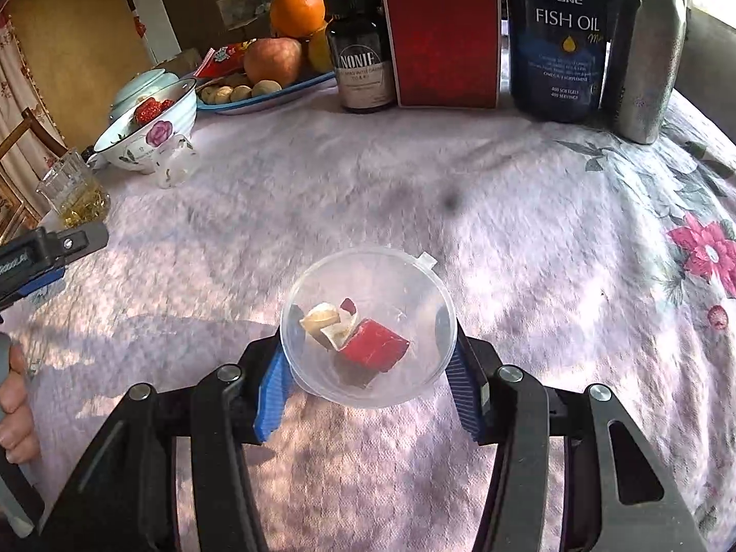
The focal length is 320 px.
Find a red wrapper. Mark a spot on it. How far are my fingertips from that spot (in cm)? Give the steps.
Where the fingertips would meet: pixel (374, 320), depth ≈ 12.9 cm
Red wrapper: pixel (374, 346), depth ≈ 9.1 cm
Forward = object depth - fingertip depth = 9.1 - 12.9 = -3.8 cm
Right of the fingertips ≈ 0.0 cm
Down from the fingertips ≈ -0.3 cm
Distance = sqrt(forward^2 + right^2 + down^2) = sqrt((-3.8)^2 + 0.0^2 + (-0.3)^2) = 3.8 cm
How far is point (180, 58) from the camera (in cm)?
155.2
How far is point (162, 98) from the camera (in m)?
0.329
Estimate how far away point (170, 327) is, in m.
0.159
